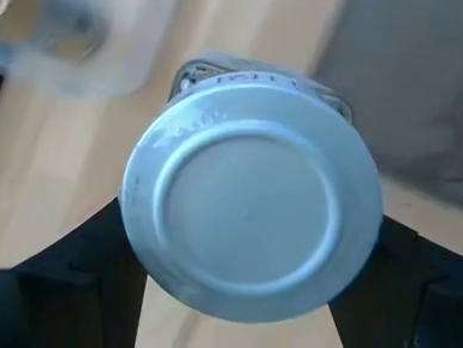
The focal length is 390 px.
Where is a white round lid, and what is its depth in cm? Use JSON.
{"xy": [250, 199], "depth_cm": 6.8}
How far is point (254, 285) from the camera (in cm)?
7.2
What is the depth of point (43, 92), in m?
0.331
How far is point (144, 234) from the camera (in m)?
0.073
